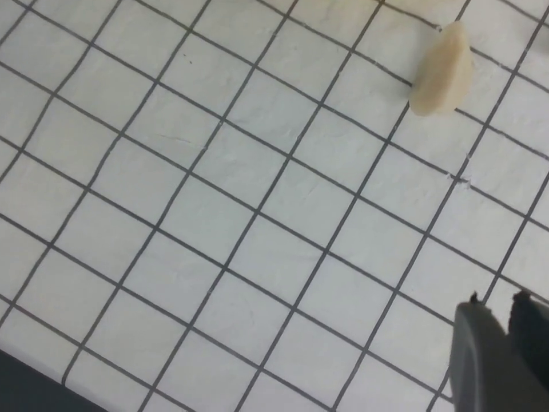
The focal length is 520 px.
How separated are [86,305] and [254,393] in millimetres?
112

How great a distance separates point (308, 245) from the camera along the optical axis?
31.3cm

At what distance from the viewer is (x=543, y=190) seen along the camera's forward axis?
31.4 cm

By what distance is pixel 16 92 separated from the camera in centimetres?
33.2

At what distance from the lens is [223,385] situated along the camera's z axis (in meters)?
0.30

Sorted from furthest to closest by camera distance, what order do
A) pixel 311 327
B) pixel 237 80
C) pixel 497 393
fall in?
pixel 237 80 → pixel 311 327 → pixel 497 393

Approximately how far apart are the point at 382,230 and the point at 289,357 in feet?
0.31

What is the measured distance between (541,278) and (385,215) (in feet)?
0.33

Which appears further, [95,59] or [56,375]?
[95,59]

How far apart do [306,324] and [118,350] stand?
111 mm

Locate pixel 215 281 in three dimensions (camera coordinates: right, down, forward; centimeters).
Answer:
(-3.5, 4.5, 31.1)

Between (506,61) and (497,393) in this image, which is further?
(506,61)

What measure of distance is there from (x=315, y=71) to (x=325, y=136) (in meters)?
0.04

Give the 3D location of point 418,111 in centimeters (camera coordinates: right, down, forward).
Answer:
(8.9, -5.8, 31.8)

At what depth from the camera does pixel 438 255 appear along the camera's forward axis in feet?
1.01

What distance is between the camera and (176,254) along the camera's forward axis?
0.31 metres

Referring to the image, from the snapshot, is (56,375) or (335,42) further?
(335,42)

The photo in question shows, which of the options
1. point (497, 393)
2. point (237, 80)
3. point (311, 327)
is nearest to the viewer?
point (497, 393)

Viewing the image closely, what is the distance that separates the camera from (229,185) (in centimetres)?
32.0

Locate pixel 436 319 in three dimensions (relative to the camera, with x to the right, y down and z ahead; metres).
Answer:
(0.096, 0.067, 0.304)

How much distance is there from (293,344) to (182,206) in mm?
106

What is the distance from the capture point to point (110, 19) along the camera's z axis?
339 mm

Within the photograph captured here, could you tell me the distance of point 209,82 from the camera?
1.085ft
